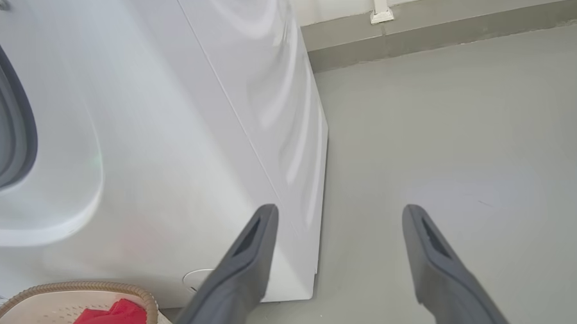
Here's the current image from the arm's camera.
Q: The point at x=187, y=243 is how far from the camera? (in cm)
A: 34.5 cm
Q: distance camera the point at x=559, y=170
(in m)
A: 0.439 m
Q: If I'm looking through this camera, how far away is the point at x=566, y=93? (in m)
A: 0.557 m
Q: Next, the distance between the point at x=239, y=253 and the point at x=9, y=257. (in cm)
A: 48.3 cm
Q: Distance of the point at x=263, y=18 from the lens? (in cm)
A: 38.7 cm
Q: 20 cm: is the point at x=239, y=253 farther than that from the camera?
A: no
